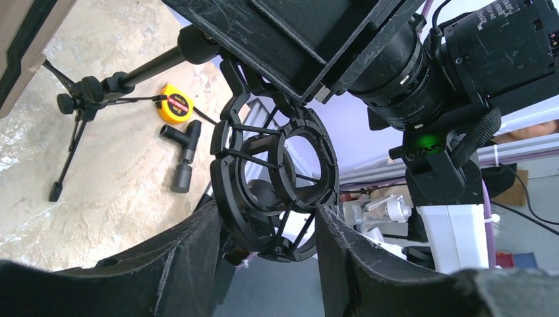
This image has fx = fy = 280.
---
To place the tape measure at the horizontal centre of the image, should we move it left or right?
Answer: right
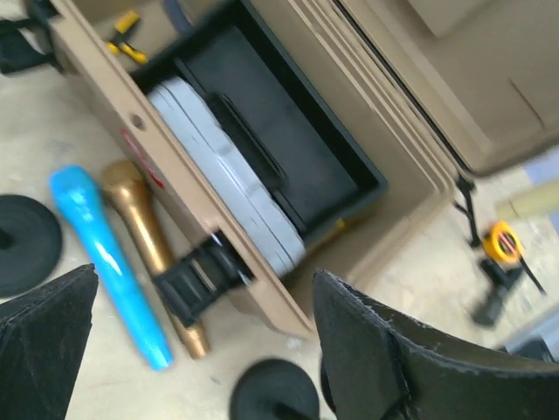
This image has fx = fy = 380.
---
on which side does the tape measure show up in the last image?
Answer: right
